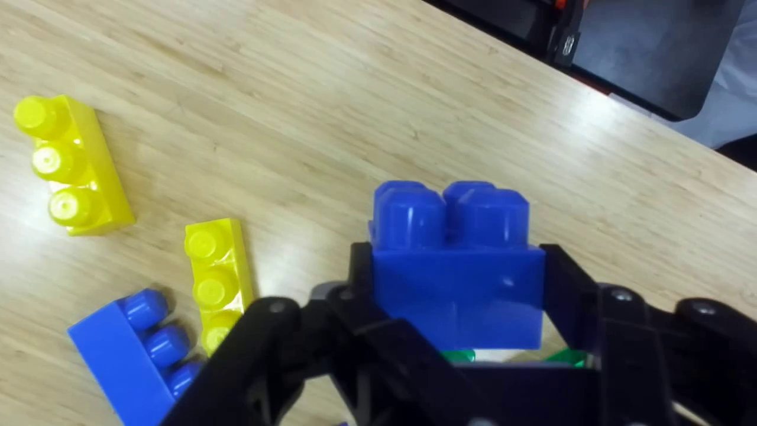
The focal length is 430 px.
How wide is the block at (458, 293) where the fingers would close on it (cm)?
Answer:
I'd estimate 6.0cm.
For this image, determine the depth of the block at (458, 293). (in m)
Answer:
The block at (458, 293) sits about 0.151m away.
